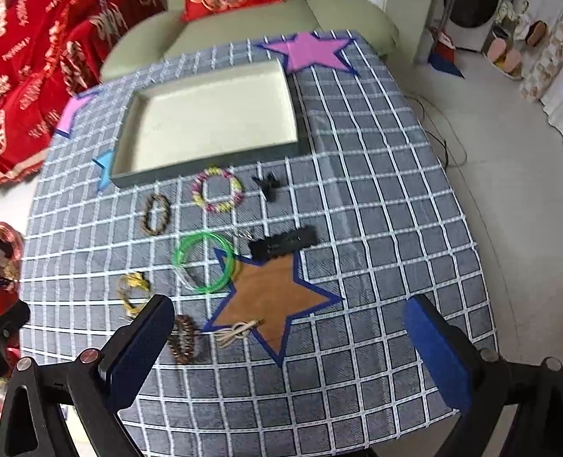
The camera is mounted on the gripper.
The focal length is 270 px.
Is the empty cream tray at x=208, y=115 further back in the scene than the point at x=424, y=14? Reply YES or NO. NO
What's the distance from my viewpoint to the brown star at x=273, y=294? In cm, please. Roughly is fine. 31
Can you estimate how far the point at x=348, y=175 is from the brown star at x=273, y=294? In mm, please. 188
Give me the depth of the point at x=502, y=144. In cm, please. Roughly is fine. 104
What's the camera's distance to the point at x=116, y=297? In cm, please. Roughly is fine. 32
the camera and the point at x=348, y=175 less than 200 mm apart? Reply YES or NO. NO
